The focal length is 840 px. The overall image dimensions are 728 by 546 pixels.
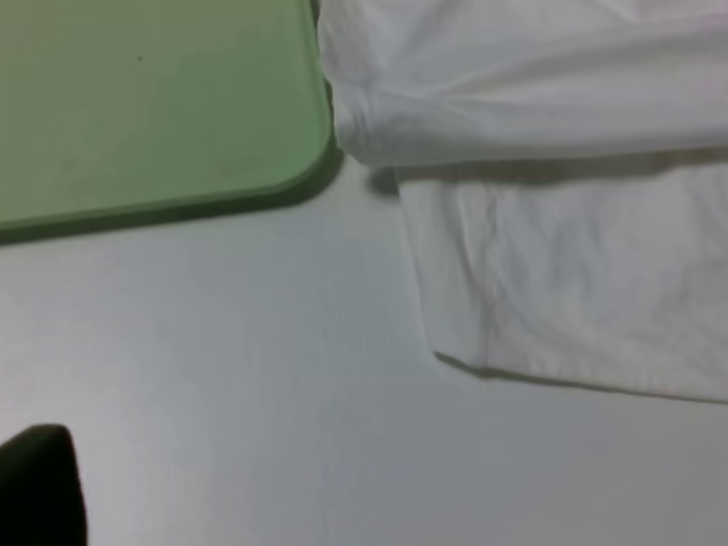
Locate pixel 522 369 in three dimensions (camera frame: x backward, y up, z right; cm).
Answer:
(-32.7, -3.8, 6.2)

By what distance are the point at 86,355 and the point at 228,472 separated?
0.231 feet

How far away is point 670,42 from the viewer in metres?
0.349

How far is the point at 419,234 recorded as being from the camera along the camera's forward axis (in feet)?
1.095

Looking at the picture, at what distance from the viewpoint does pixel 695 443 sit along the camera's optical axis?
31.7 centimetres

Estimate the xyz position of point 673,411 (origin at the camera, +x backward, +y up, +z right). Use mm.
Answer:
(-323, -53, 119)

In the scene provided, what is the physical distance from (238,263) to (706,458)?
0.634ft

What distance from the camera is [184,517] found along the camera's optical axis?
29.1 centimetres

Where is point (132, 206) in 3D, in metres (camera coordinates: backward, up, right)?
(-0.333, 0.026, -0.090)

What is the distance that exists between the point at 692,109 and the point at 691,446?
0.451 ft

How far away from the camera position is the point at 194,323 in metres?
0.325

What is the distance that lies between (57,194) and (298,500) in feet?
0.495

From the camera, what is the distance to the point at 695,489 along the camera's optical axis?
30.8cm

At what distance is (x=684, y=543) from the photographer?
299 mm

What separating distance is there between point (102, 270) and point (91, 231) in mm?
17

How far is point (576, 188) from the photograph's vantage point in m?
0.348

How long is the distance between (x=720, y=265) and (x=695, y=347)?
38mm

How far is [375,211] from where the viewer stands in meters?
0.349
